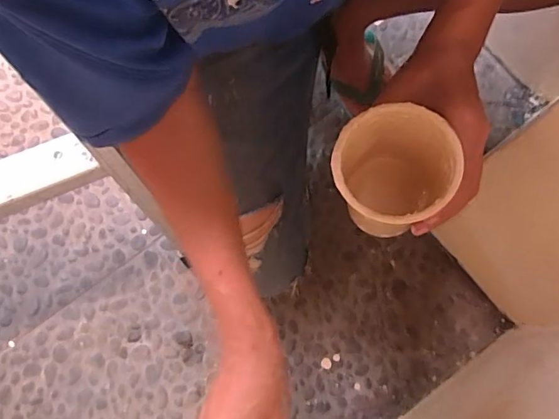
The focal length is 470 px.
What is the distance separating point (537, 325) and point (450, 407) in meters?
0.157

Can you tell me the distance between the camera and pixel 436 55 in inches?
14.88

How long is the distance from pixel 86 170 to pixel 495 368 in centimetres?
52.5

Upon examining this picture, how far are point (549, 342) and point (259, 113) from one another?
0.406 metres

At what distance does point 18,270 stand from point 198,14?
22.51 inches

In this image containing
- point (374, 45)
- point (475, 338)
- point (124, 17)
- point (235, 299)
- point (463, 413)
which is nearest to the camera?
point (124, 17)

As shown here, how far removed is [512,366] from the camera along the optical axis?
540 mm

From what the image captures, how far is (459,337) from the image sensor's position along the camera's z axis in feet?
2.145

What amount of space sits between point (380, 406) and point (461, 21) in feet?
1.630

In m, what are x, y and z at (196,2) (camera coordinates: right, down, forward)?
(-0.048, -0.121, 0.274)

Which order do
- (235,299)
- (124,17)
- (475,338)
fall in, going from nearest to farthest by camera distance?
1. (124,17)
2. (235,299)
3. (475,338)

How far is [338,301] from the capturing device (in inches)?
26.73

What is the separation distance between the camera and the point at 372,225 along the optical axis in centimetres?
41.7

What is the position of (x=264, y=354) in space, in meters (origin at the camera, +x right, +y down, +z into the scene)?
(-0.012, 0.119, 0.387)

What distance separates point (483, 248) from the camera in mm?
577

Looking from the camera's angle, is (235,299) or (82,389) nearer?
(235,299)

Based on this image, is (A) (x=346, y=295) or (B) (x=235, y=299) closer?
(B) (x=235, y=299)

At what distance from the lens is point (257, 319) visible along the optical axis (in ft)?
1.283

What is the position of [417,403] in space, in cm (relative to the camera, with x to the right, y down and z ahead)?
(18.7, 26.1, 63.5)

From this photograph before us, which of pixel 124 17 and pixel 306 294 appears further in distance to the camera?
pixel 306 294

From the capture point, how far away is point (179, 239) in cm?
39.5

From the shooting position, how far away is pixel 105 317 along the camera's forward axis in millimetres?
689

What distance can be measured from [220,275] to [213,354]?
311 mm
